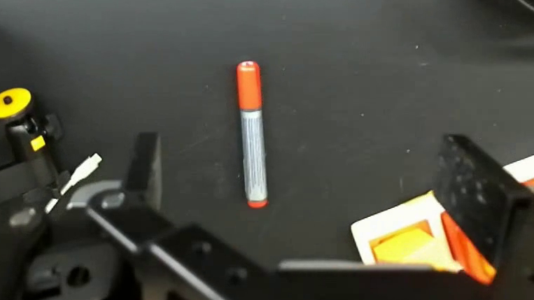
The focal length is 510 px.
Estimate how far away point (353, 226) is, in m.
0.474
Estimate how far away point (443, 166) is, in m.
0.157
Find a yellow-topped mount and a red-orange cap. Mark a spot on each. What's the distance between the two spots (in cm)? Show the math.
Yellow-topped mount: at (10, 101), depth ~ 38.9 cm
Red-orange cap: at (247, 68), depth ~ 40.9 cm
Offset in the image plane ~ 18.3 cm
Depth offset = 40.9 - 38.9 = 2.0 cm
Straight-line distance = sqrt(offset in the image plane**2 + depth offset**2) = sqrt(18.3**2 + 2.0**2) = 18.4 cm
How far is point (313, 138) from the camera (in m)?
0.447
